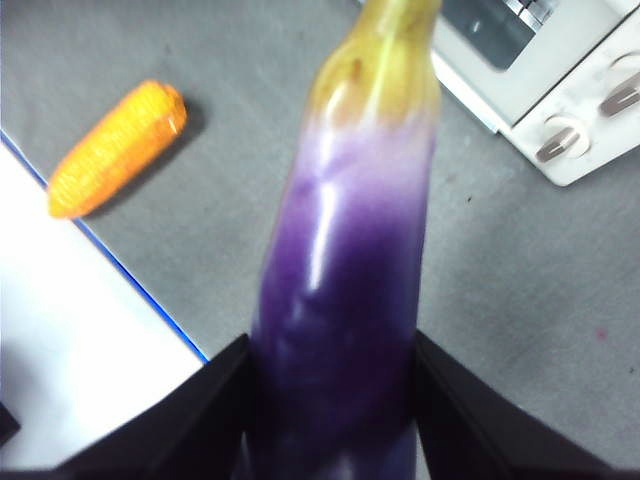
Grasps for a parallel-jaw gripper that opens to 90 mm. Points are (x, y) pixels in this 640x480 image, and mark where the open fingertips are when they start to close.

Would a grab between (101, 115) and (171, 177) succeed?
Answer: Yes

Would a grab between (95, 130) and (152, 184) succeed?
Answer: Yes

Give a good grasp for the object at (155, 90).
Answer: [[86, 134], [176, 167]]

